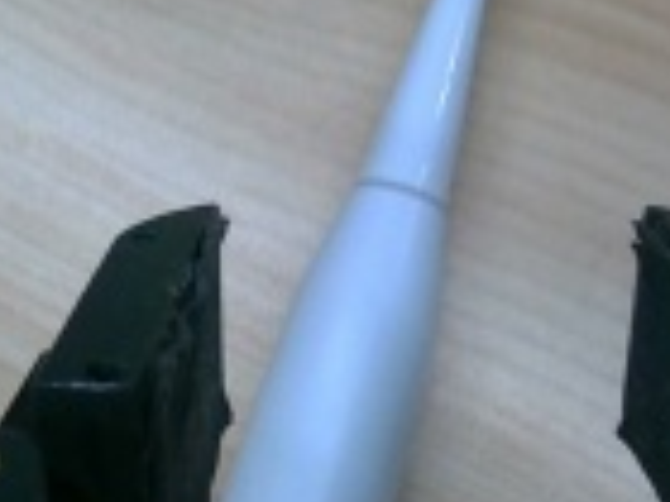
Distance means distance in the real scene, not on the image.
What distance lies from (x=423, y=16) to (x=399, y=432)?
7.1 cm

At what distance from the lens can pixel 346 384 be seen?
6.04 inches

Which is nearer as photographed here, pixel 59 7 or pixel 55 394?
pixel 55 394

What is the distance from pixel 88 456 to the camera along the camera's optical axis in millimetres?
72

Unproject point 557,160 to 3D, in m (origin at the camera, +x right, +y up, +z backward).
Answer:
(0.039, 0.016, -0.183)

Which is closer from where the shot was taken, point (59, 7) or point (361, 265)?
point (361, 265)

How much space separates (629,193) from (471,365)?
0.04 metres

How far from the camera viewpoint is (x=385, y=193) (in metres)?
0.16

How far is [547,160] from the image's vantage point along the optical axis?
18.3cm

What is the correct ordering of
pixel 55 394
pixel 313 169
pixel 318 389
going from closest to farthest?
pixel 55 394, pixel 318 389, pixel 313 169

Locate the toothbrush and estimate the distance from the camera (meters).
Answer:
[380,294], 0.158 meters

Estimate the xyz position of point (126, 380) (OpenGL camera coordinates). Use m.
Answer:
(-0.014, -0.009, -0.071)

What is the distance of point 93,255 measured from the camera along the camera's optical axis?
7.16 inches

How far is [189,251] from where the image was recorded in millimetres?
92

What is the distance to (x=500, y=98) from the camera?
0.19 m

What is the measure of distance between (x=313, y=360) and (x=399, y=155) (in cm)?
3.6

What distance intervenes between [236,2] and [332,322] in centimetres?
7.2

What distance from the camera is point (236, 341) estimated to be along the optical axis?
0.577 feet
